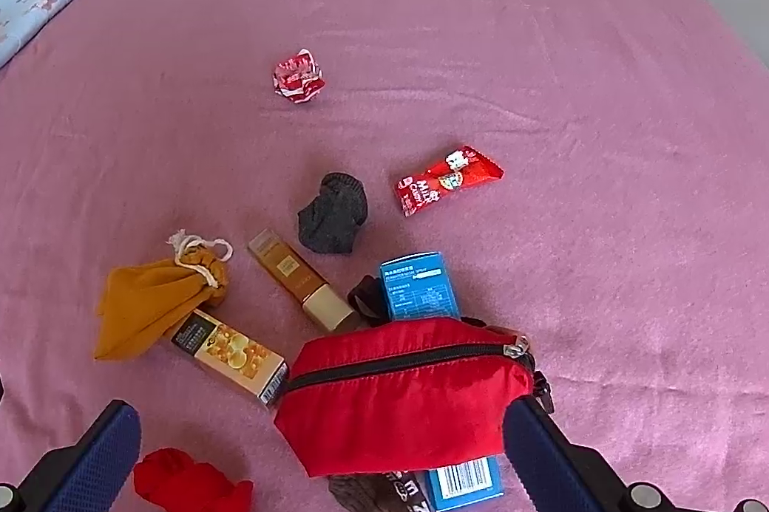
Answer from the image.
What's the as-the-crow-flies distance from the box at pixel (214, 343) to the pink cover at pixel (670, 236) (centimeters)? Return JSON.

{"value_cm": 43.2}

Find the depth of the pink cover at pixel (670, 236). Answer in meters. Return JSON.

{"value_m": 0.345}

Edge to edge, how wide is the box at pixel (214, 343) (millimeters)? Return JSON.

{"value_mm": 35}

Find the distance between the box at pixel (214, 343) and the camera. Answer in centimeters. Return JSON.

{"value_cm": 33.6}

